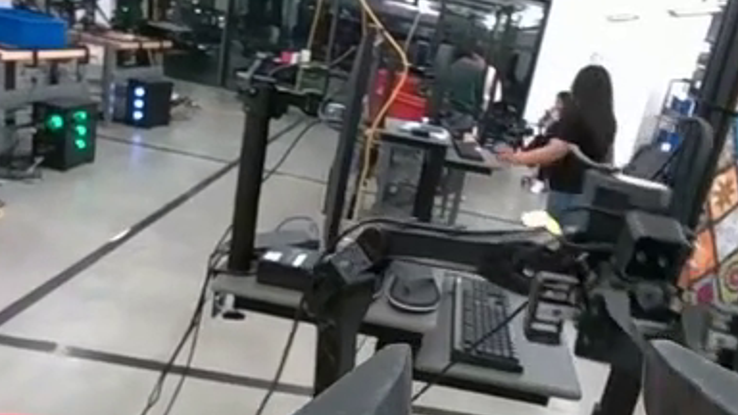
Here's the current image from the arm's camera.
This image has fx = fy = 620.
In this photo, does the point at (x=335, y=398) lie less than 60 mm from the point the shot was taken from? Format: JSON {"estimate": false}
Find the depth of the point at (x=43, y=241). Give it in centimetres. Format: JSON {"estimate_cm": 368.0}
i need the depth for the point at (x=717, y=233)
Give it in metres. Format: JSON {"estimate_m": 3.716}
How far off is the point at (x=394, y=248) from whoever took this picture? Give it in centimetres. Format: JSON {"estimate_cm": 69.6}
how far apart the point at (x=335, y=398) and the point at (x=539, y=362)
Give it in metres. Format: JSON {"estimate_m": 1.321}
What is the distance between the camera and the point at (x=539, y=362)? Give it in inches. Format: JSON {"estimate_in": 51.5}
